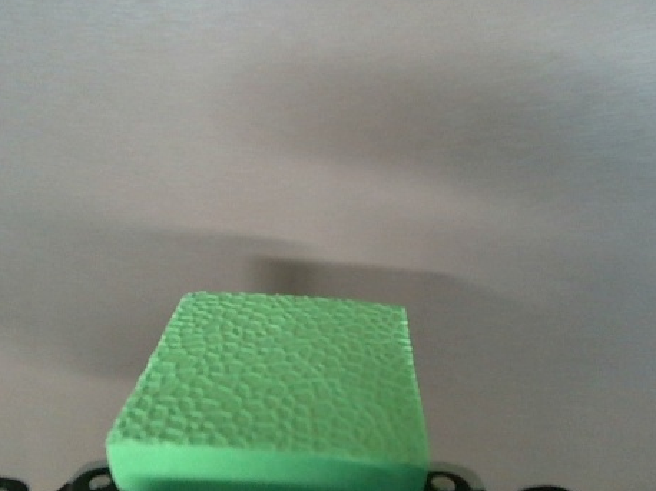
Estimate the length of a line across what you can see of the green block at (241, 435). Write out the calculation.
True size ~ 6.1 cm
Edge pixels: (109, 435), (424, 435)
Size in pixels = 424 - 109 = 315 px
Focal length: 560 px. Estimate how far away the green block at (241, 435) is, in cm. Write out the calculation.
Distance = focal length * true size / size in pixels = 560 * 6.1 / 315 = 10.8 cm
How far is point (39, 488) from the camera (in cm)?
24.3
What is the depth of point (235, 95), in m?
0.182
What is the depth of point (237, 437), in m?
0.105
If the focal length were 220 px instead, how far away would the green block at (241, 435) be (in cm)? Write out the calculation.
Distance = focal length * true size / size in pixels = 220 * 6.1 / 315 = 4.3 cm
